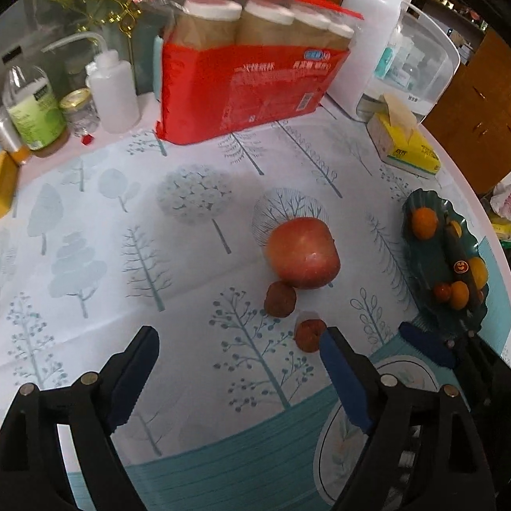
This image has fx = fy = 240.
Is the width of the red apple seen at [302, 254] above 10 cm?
No

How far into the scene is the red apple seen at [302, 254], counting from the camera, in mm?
It's 184 mm away.

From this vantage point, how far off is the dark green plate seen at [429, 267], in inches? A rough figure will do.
The depth is 10 in.

